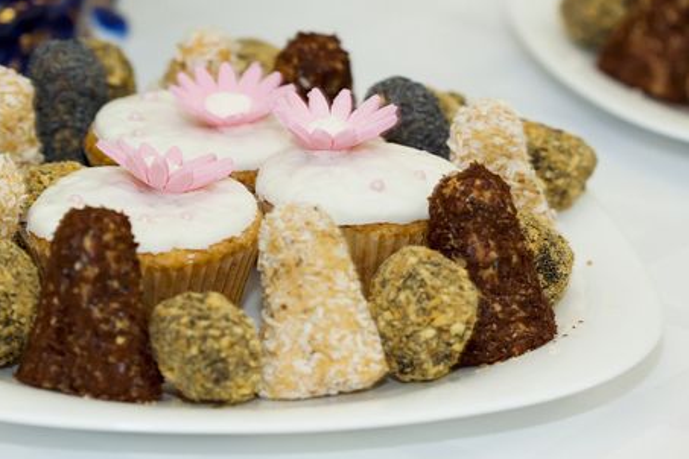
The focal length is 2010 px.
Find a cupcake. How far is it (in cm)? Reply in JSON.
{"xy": [165, 218], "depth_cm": 59.0}
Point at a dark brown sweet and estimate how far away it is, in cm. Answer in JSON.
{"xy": [492, 265], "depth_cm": 58.0}
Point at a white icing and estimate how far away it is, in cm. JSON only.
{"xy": [148, 210], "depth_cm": 59.2}
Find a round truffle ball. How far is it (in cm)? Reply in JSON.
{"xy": [423, 312], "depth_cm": 56.2}
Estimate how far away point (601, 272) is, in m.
0.631
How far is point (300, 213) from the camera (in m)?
0.567
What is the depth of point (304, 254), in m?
0.562
